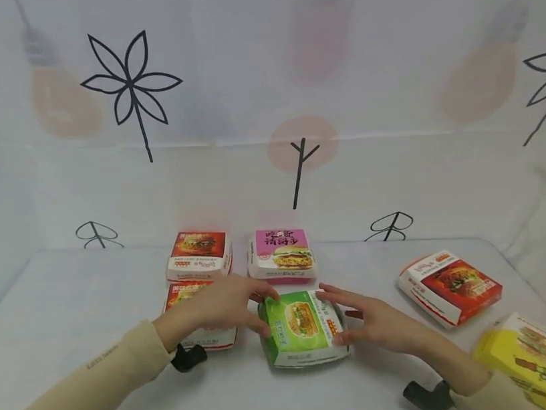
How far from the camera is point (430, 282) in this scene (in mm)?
552

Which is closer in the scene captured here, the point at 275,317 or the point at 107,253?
the point at 275,317

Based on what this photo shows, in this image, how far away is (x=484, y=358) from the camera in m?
0.466

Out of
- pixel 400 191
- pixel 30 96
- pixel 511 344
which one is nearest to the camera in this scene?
pixel 30 96

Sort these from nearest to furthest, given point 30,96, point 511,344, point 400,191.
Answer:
point 30,96 < point 511,344 < point 400,191

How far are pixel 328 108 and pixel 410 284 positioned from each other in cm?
36.5

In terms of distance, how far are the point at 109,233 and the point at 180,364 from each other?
1.241 feet

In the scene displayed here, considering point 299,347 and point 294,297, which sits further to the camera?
point 294,297

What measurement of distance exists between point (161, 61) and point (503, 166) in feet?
1.917

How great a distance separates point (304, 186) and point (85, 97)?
39.4 centimetres

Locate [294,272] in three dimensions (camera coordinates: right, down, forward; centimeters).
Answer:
(3.7, 13.7, 58.3)

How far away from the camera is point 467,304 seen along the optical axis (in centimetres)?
52.2

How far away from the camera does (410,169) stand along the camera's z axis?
1.917 ft

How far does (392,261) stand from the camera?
69.5 cm

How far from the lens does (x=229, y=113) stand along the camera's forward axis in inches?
18.49

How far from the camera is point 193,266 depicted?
0.566 metres

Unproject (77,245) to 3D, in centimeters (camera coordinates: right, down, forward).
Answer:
(-43.6, 10.0, 65.9)

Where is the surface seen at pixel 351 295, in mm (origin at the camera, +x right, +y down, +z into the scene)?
(118, 153, 501)

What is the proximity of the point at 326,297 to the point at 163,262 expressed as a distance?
0.354 m

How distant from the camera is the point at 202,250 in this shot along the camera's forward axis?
1.939ft

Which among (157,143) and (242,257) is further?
(242,257)

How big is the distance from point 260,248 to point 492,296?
0.382 metres

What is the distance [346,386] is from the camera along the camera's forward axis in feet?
1.510
